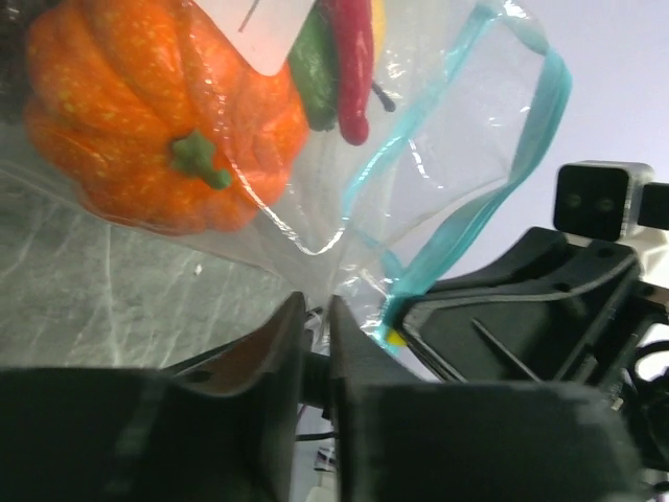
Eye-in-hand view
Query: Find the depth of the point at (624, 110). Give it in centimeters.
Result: About 64.3 centimeters.
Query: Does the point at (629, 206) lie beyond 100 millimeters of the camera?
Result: Yes.
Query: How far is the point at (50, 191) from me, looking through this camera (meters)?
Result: About 0.194 meters.
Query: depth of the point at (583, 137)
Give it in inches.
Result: About 26.0 inches.
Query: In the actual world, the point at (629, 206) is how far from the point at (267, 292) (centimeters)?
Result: About 33.5 centimeters.
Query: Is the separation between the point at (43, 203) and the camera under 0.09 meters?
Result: No.
